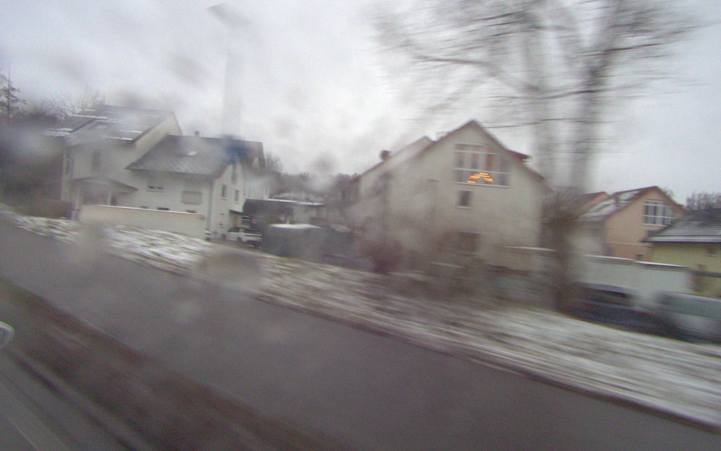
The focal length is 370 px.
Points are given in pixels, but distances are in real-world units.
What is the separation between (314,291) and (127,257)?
4941mm

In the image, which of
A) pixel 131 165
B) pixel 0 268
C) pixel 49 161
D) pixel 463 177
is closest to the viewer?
pixel 0 268

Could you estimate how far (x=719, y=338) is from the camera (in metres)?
7.54

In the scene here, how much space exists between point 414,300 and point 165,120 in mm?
39503

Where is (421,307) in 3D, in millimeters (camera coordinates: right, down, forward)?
(1043, 1218, 6528)

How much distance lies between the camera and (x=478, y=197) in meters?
26.4

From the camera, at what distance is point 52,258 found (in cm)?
783

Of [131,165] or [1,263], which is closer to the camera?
[1,263]

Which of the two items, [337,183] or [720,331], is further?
[337,183]

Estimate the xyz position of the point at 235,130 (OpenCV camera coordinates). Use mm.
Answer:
(-2470, -1965, 7213)

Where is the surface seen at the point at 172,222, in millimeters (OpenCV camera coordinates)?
(-10952, -714, 21433)

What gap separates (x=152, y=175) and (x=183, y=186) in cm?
295

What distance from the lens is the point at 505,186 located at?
87.3 ft

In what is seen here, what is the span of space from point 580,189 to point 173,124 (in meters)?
41.0

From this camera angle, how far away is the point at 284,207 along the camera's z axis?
55511 mm

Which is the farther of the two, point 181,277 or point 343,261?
point 343,261

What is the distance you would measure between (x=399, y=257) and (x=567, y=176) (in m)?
4.90

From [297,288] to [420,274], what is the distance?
254 centimetres

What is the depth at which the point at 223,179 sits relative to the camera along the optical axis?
7.24 metres

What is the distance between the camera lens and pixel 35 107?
47.3 m

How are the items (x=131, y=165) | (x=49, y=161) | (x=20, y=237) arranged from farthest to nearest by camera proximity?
(x=49, y=161) → (x=131, y=165) → (x=20, y=237)

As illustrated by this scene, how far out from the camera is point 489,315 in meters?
6.19

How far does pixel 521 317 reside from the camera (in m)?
6.63
